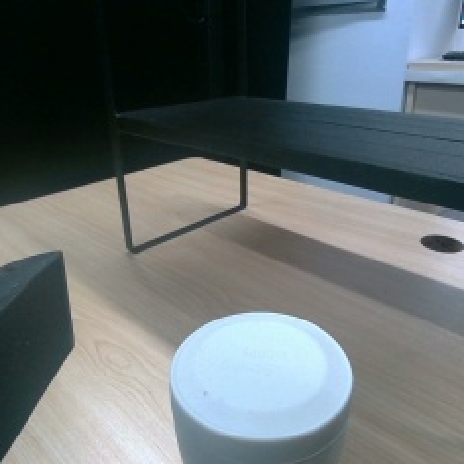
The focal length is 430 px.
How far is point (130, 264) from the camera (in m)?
0.526
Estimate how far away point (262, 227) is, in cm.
62.7
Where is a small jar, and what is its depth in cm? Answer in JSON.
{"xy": [260, 392], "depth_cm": 12.3}
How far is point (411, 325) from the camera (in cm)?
40.9
